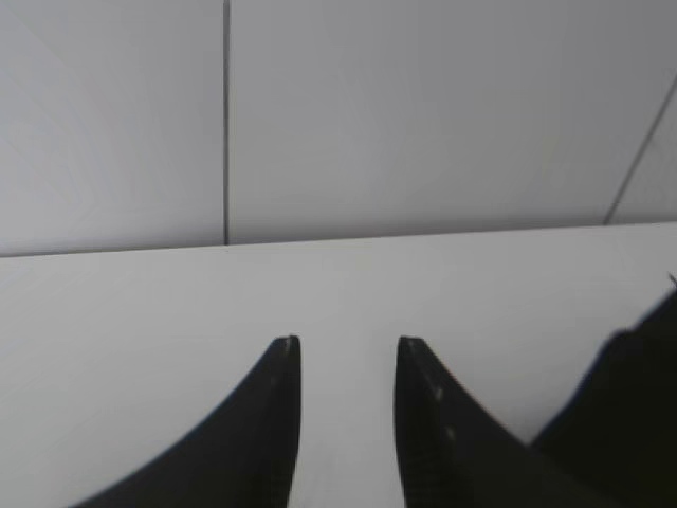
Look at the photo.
Q: i need the depth for point (x=342, y=246)
Give it in metres.
A: The distance between the lens and point (x=342, y=246) is 0.444 m.
Q: Find the difference in distance from the camera, point (x=586, y=196) versus point (x=31, y=355). Give it in metres.
A: The depth gap between point (x=31, y=355) and the farther point (x=586, y=196) is 0.210 m.
Q: What's the distance to point (x=36, y=167) from the camera position, in metres?
A: In this image, the depth of point (x=36, y=167) is roughly 0.391 m.
